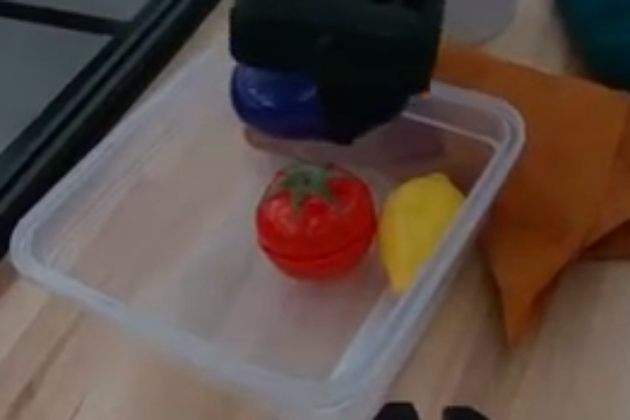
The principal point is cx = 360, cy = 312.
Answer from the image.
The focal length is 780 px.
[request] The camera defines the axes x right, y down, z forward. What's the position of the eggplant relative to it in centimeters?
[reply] (-3.4, -9.0, 33.0)
